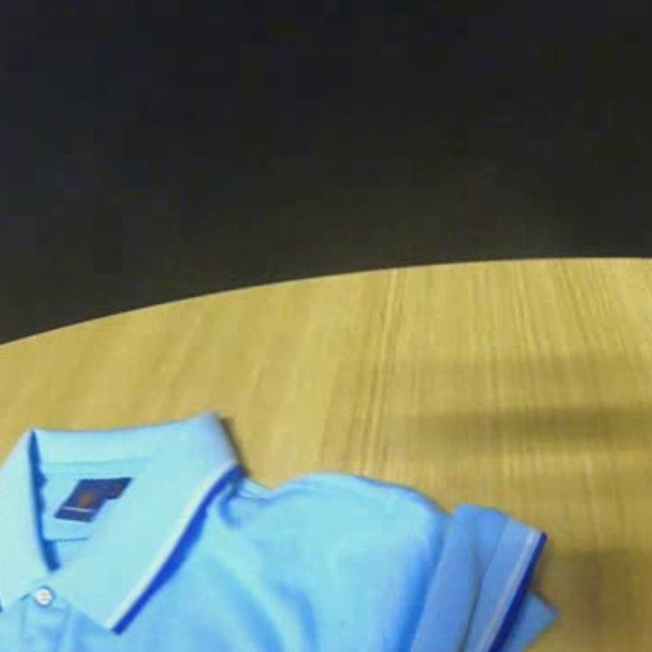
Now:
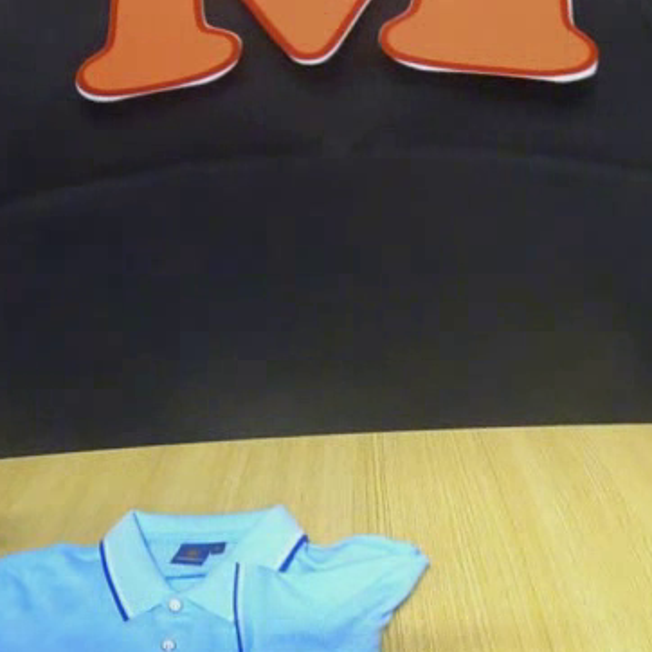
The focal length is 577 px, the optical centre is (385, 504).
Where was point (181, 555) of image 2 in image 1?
[72, 503]
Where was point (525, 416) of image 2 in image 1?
[642, 237]
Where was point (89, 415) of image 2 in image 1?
[2, 297]
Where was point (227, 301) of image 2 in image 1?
[90, 106]
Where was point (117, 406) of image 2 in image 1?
[27, 279]
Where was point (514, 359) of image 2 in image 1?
[613, 136]
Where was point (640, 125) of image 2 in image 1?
out of view
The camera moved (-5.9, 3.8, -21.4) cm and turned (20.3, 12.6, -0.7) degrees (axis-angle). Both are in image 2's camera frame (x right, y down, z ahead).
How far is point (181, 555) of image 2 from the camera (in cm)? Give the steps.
In image 1: (72, 503)
Lens distortion: too large to triangulate
Estimated depth ~ 43.2 cm
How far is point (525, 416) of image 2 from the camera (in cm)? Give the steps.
In image 1: (642, 237)
Lens distortion: too large to triangulate
Estimated depth ~ 55.8 cm
